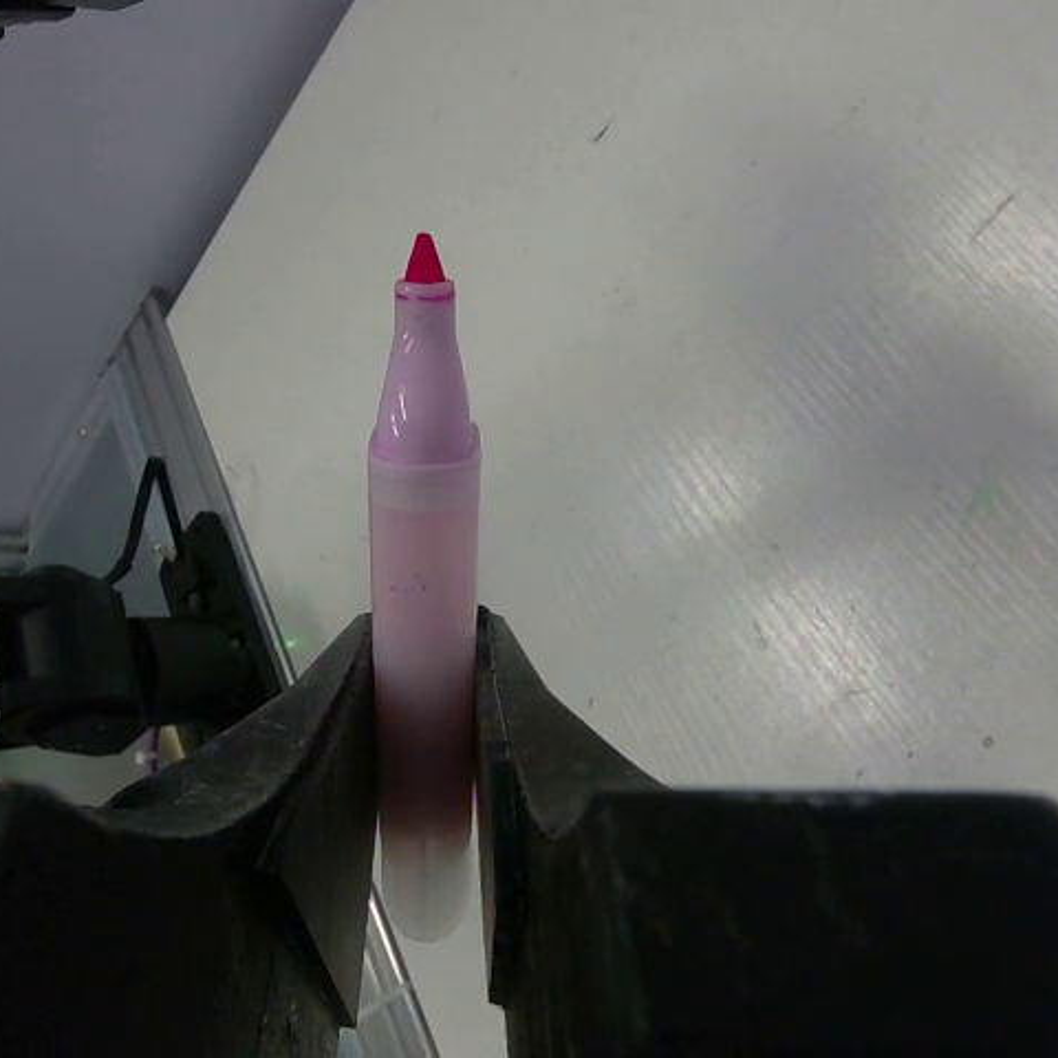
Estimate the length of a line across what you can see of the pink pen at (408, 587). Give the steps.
Physical size ≈ 1.3 cm
Endpoints: (371, 587), (474, 587)
Size in pixels = 474 - 371 = 103 px
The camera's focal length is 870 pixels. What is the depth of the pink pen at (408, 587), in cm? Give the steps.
Depth = focal length × physical size / size in pixels = 870 × 1.3 / 103 = 11.0 cm
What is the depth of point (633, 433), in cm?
35.0
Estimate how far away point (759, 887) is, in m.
0.031
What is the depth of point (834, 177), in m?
0.301
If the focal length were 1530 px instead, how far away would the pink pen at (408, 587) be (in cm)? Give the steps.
Depth = focal length × physical size / size in pixels = 1530 × 1.3 / 103 = 19.3 cm
